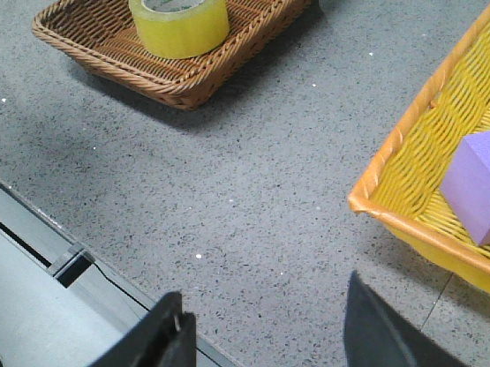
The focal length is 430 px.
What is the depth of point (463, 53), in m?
0.405
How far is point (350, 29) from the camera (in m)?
0.546
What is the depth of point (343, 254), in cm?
35.9
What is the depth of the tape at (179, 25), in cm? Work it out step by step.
True size ≈ 10.9 cm
Edges: (136, 29), (229, 29)
Apparent size = 229 − 136 = 93 px
Distance = focal length × true size ÷ apparent size = 430 × 10.9 ÷ 93 = 50.4 cm
